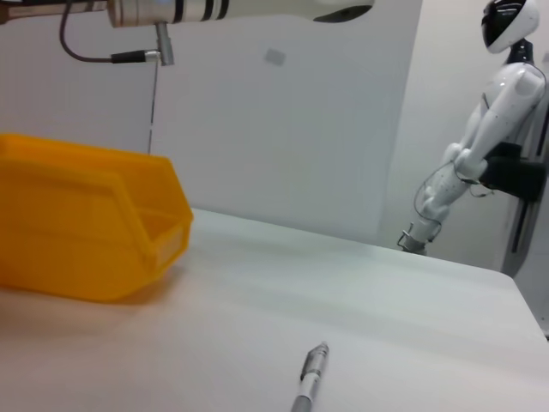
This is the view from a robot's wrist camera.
**Can you tell me which is farther away, the point at (252, 372) or the point at (497, 20)? Answer in JSON.**
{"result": "point at (497, 20)"}

**Work out how far the point at (252, 372) is from the point at (240, 318). Give it in feet. Answer in JSON.**
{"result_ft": 0.3}

**Distance of the point at (531, 184) from the lens (feet)? Answer in JSON.**
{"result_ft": 6.2}

**From this vantage point, how far off is the point at (414, 115) (feet)? Answer in JSON.**
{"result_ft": 7.9}

